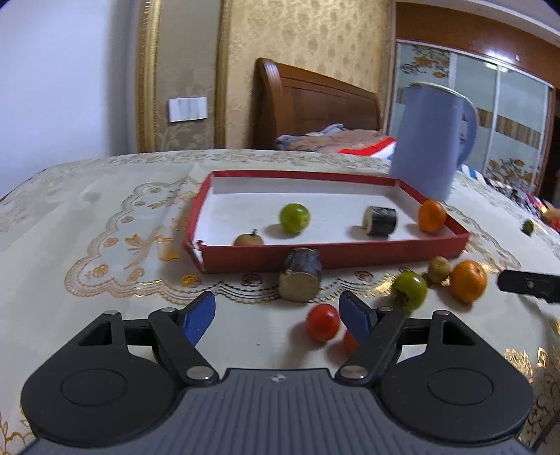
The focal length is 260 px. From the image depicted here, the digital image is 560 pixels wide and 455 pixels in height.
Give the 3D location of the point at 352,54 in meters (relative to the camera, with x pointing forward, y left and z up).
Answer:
(1.830, -0.655, 1.555)

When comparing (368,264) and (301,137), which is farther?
(301,137)

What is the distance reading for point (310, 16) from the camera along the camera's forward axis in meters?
1.26

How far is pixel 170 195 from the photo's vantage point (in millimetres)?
376

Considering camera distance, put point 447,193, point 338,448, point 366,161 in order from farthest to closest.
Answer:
point 366,161 > point 447,193 > point 338,448

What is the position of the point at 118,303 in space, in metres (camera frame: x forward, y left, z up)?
(0.182, 0.131, -0.058)

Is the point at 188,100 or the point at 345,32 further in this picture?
the point at 345,32

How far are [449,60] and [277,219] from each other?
383.3cm

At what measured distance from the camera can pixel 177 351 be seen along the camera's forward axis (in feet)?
0.22

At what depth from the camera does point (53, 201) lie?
0.33 m

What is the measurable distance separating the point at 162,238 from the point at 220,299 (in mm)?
109

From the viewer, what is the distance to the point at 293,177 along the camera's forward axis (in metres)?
0.39

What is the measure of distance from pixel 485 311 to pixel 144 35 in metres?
1.07

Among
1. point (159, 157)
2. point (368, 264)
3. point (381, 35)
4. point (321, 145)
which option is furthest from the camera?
point (381, 35)

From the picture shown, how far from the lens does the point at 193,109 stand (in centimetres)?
90.7

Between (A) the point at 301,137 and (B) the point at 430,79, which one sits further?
(B) the point at 430,79

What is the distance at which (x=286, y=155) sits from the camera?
2.060 ft

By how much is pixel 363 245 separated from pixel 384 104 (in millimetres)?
3195

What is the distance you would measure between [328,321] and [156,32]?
3.261 ft

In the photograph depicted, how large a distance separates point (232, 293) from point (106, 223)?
8.26 inches

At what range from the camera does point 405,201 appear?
40.3cm

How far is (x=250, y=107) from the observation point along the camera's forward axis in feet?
3.95

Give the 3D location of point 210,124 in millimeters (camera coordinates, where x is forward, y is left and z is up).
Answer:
(1011, 283, 454)
